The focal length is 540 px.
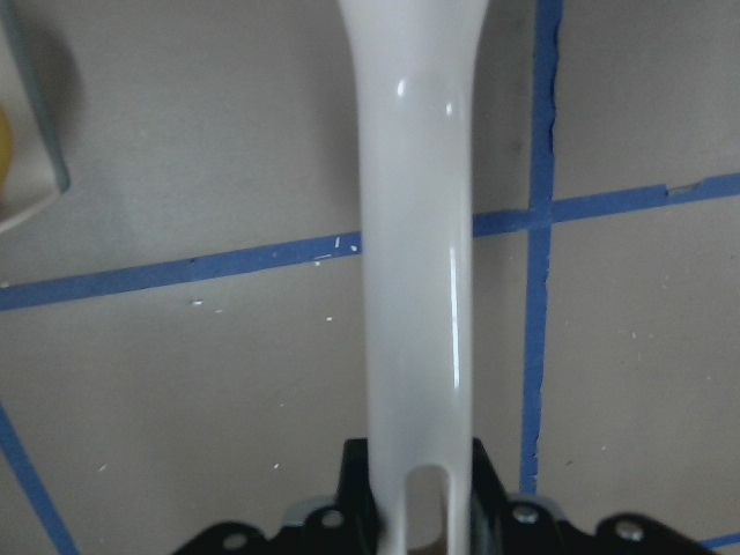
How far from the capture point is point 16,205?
181 millimetres

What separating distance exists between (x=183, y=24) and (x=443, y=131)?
0.12m

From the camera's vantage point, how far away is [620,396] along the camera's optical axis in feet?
0.89

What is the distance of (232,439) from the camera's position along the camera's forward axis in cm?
25.1

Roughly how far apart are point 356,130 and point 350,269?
5.6 cm

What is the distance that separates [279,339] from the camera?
0.23 metres

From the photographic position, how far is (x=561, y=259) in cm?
23.1

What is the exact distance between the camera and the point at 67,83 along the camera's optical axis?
178 mm

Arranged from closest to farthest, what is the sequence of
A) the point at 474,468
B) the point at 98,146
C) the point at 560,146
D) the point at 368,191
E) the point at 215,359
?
the point at 368,191, the point at 474,468, the point at 98,146, the point at 560,146, the point at 215,359

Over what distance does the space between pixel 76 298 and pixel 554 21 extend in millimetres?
207

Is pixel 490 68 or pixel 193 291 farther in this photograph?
pixel 193 291

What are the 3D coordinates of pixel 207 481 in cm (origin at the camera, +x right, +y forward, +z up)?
(-7.9, 26.0, -9.8)

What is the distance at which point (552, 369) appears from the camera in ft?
0.84

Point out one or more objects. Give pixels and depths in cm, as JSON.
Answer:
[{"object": "white brush handle", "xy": [416, 256], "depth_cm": 10.9}]

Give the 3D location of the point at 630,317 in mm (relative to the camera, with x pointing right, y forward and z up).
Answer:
(120, 249, -18)

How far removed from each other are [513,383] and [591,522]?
0.12m

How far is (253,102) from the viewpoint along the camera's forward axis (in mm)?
188

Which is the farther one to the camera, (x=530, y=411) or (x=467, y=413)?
(x=530, y=411)
